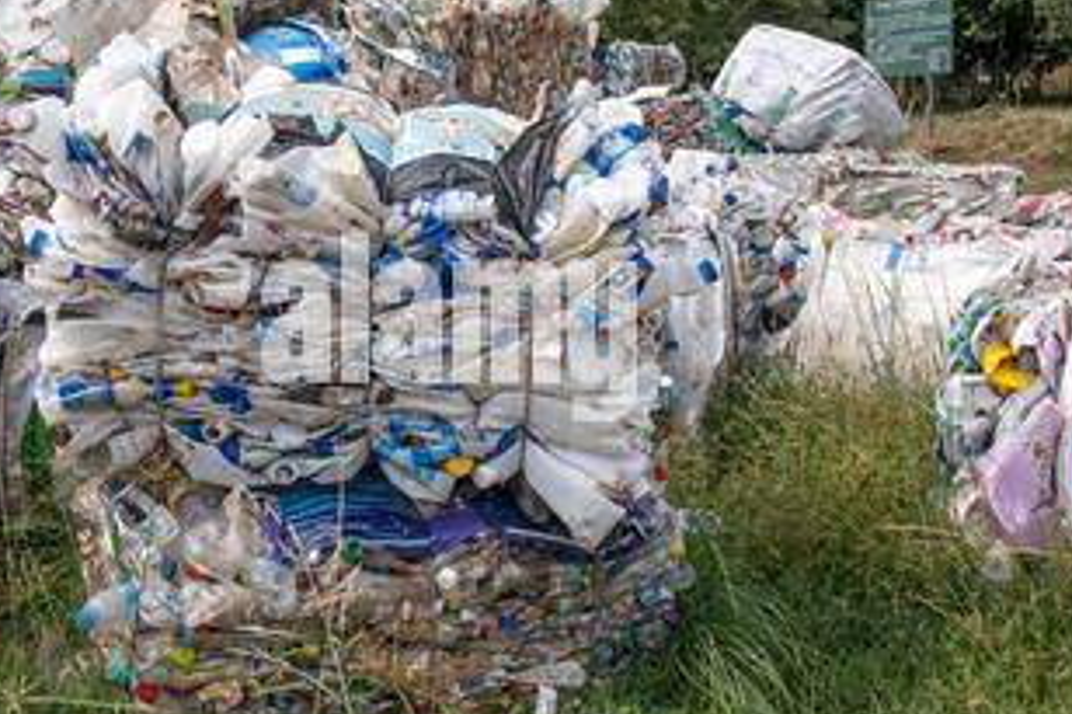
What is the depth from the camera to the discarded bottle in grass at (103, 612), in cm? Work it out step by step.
Edge pixels: (74, 616), (139, 600)
Physical size across the line of sight ≈ 10.4 cm
Size in the image = √((139 - 74)² + (616 - 600)²) = 67 px
Focal length ≈ 1530 px
Depth = focal length × physical size / size in the image = 1530 × 10.4 / 67 = 237.5 cm
